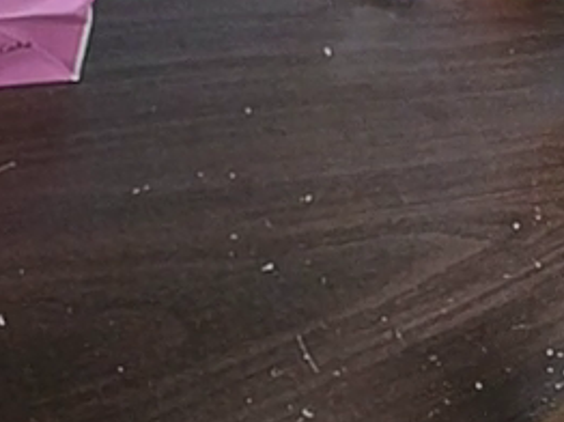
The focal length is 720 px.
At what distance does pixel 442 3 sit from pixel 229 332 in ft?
1.044

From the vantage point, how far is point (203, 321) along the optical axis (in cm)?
30.4

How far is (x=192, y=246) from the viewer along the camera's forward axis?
0.321 meters

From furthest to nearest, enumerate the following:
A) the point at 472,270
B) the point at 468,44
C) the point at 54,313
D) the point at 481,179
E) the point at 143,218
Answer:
1. the point at 468,44
2. the point at 481,179
3. the point at 472,270
4. the point at 143,218
5. the point at 54,313

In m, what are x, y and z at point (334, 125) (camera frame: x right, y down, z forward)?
(0.029, -0.047, 0.395)

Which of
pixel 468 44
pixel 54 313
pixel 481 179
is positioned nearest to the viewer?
pixel 54 313

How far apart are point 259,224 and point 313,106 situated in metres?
0.090

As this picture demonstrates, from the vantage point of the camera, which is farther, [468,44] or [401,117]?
[468,44]

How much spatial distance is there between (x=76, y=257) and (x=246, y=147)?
109mm

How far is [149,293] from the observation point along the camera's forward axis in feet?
0.990

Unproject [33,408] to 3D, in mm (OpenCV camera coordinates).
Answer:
(-94, 75, 257)

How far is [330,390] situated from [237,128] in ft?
0.468

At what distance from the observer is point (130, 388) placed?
276 millimetres

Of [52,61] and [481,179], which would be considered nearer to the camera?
[52,61]

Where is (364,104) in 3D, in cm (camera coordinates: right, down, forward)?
(4.8, -6.1, 41.3)

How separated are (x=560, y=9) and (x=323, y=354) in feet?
1.356

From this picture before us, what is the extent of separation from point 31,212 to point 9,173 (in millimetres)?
23

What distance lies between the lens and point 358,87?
1.379ft

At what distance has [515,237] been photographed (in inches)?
15.67

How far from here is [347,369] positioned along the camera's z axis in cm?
31.5

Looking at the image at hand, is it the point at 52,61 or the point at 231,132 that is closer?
the point at 52,61

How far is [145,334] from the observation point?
0.291 meters

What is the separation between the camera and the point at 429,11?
0.493 m
